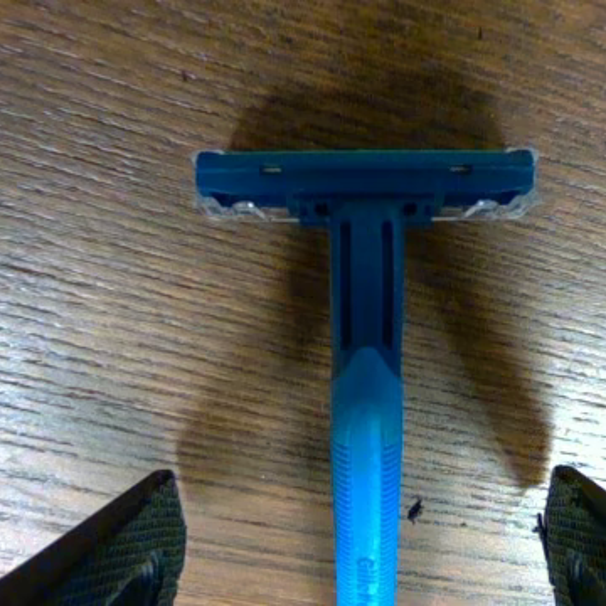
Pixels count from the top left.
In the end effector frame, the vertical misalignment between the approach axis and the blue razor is 0.06 m up.
